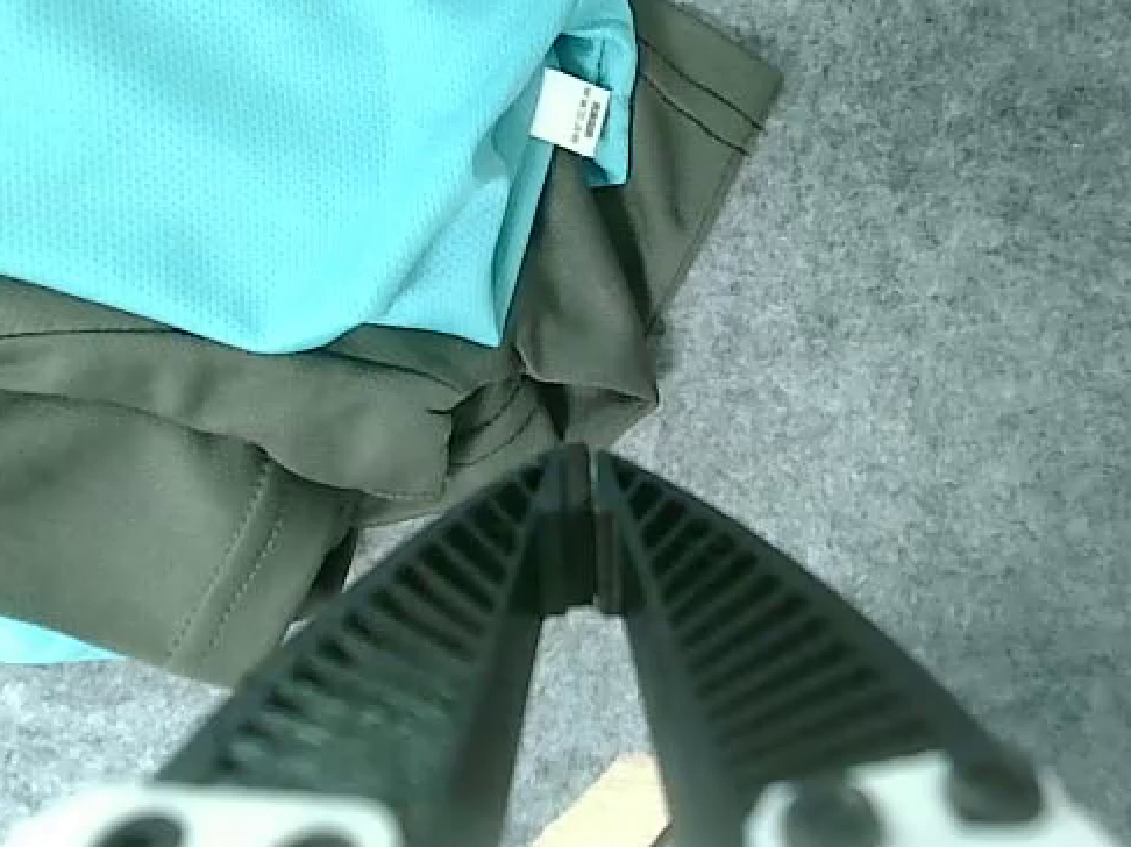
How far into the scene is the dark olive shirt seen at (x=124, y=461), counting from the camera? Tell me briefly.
Estimated at 19cm.

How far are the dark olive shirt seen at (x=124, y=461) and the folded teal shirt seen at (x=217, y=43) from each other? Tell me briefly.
Approximately 8cm.

